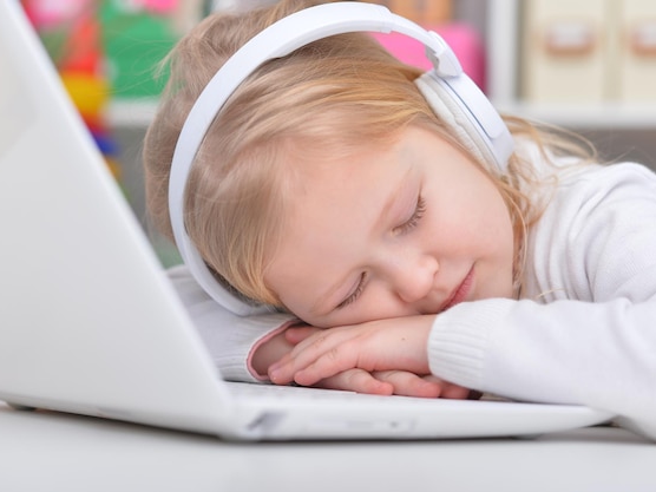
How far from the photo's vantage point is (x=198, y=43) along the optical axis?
1.06 metres

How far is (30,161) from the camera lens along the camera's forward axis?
0.51 m

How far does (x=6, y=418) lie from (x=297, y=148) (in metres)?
0.33

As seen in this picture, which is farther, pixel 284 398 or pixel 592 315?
pixel 592 315

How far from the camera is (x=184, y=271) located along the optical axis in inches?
48.6

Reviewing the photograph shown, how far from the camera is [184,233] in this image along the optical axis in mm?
952

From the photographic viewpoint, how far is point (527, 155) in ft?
3.62

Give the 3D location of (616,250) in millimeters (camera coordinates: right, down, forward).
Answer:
(251, 4, 849)

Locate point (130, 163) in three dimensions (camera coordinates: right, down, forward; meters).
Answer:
(-0.42, -0.17, 2.07)

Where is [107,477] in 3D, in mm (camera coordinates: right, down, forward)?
(-110, 116, 490)

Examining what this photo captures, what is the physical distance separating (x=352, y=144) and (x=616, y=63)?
141 cm

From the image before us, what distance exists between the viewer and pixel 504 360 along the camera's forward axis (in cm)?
70

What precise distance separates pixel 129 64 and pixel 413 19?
70 cm

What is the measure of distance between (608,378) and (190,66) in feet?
1.88

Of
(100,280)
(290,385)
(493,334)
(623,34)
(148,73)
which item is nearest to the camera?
(100,280)

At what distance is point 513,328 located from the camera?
71 cm

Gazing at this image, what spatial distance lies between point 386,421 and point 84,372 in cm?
18

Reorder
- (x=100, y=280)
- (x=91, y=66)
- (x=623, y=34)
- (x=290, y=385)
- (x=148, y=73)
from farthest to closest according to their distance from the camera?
(x=91, y=66), (x=623, y=34), (x=148, y=73), (x=290, y=385), (x=100, y=280)

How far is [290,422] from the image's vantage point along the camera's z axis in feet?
1.77

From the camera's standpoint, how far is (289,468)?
1.66ft

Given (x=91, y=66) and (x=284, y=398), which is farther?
(x=91, y=66)

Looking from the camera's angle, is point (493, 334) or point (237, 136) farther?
point (237, 136)

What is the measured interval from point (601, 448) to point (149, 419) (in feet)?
0.92
